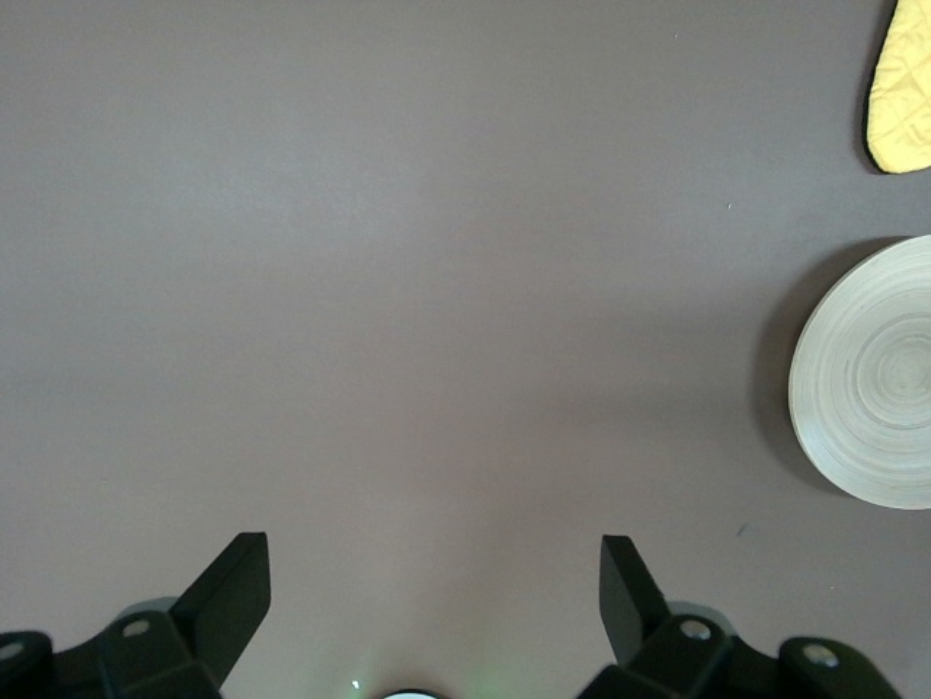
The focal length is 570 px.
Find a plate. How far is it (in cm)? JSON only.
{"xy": [861, 363], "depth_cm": 61.2}
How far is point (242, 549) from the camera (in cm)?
13.8
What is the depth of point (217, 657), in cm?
12.3
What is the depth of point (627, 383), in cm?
63.9
